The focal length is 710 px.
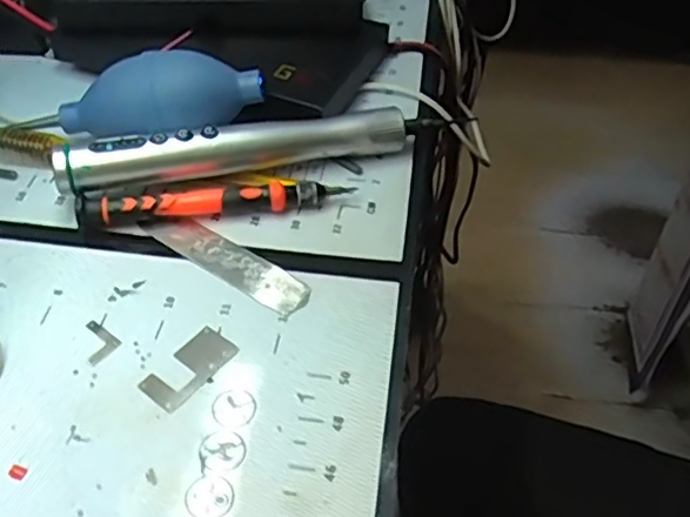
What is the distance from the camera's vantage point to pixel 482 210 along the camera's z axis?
53.20 inches

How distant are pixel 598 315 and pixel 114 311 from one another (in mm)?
1093

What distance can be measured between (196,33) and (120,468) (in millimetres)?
257

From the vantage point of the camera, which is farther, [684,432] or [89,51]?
[684,432]

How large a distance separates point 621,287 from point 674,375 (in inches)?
8.78

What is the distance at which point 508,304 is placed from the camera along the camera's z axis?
1.24 metres

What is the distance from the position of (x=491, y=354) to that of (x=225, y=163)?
2.935 feet

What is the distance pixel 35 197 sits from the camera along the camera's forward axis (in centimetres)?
34.9

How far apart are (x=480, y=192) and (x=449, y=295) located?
0.891ft

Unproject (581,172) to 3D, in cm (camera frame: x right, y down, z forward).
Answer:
(49.2, -18.0, 148.9)

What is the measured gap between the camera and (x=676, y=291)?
3.253 ft

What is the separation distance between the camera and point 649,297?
3.574ft

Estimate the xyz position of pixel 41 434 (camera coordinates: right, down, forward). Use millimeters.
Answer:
(-113, 66, 262)

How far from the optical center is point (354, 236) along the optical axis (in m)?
0.33

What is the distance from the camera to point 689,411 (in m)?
1.12

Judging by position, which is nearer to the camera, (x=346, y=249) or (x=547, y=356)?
(x=346, y=249)

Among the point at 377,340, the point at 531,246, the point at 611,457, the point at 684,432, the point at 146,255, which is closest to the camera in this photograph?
the point at 377,340

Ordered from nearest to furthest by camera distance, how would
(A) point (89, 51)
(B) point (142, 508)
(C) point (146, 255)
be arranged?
(B) point (142, 508)
(C) point (146, 255)
(A) point (89, 51)

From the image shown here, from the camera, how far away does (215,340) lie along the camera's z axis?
292 millimetres

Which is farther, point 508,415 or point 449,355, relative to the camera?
point 449,355

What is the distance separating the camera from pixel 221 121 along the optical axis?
345 millimetres

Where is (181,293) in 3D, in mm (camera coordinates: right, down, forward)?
(-72, 15, 309)

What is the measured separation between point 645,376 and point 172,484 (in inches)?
37.40
